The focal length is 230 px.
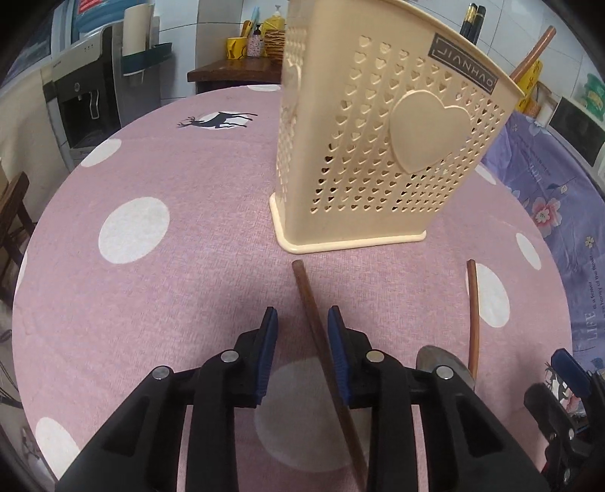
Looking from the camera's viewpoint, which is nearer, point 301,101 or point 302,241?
point 301,101

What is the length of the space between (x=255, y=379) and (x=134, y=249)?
135 millimetres

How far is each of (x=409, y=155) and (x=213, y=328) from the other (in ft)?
0.466

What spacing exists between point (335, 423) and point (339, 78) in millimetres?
157

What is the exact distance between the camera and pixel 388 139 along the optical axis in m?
0.095

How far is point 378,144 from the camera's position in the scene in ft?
0.319

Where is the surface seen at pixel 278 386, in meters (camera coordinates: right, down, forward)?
(-0.013, 0.069, 0.107)

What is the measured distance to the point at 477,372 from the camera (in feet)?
0.396

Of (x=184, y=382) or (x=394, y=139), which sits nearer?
(x=184, y=382)

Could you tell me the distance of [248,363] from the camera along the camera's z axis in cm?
7.8

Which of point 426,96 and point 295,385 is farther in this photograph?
point 295,385

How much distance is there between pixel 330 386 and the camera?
11.1 centimetres

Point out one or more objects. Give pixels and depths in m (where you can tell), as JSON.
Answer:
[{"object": "water dispenser", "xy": [87, 98]}, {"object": "wooden side table", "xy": [235, 72], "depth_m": 0.518}, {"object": "brown wooden utensil handle", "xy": [314, 314], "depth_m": 0.132}, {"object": "cream perforated utensil holder", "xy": [382, 151], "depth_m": 0.103}]

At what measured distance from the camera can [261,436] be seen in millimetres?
90

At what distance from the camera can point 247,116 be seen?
282 millimetres

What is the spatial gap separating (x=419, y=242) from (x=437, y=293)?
0.163 ft

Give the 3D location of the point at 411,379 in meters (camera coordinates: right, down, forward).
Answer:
(0.039, 0.046, 0.069)

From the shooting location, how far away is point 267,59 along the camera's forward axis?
0.668 m
